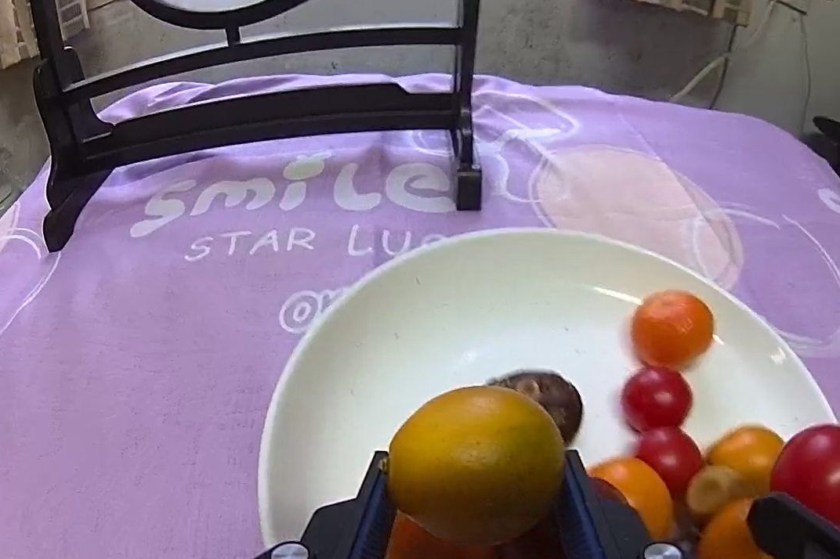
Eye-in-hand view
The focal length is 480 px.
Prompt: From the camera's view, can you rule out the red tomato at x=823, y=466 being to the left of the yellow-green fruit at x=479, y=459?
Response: Yes

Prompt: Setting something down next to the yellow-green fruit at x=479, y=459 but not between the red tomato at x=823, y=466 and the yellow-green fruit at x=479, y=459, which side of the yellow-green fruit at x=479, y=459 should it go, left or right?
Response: Left

